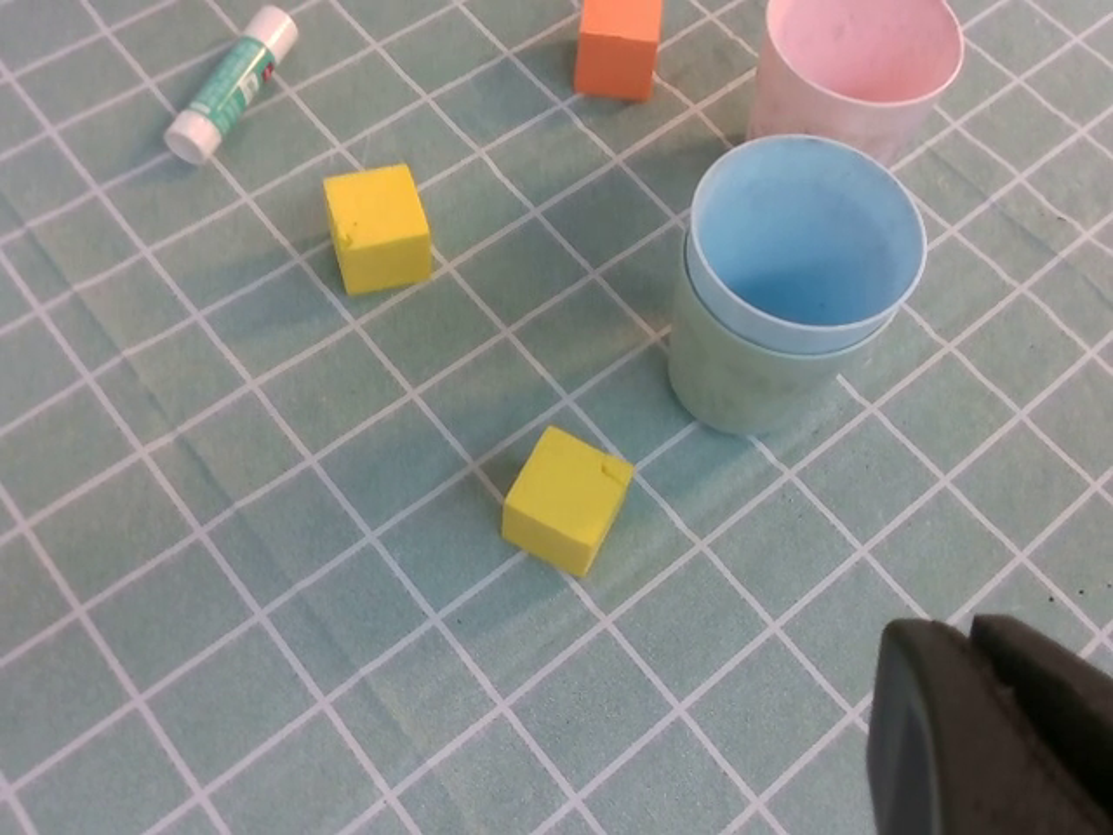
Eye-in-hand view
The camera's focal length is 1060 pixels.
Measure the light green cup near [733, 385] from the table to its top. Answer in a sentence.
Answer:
In this pose, the height of the light green cup near [733, 385] is 7.5 cm.
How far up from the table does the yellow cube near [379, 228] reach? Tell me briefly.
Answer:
The yellow cube near [379, 228] stands 3.8 cm high.
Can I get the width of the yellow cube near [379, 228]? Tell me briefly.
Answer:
Measured across, the yellow cube near [379, 228] comes to 3.8 cm.
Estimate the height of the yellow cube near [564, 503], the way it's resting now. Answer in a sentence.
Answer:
As it sits, the yellow cube near [564, 503] is 3.7 cm tall.
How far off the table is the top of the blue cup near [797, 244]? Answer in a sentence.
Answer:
Measured up from the table, the highest point of the blue cup near [797, 244] is at 10.2 cm.
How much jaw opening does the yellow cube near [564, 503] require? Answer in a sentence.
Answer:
A grasp on the yellow cube near [564, 503] requires a jaw opening of about 3.6 cm.
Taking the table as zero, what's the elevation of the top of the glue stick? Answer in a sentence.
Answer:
Measured up from the table, the highest point of the glue stick is at 1.8 cm.
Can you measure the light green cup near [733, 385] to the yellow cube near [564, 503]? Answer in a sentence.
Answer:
Going straight from the light green cup near [733, 385] to the yellow cube near [564, 503] covers 7.5 cm.
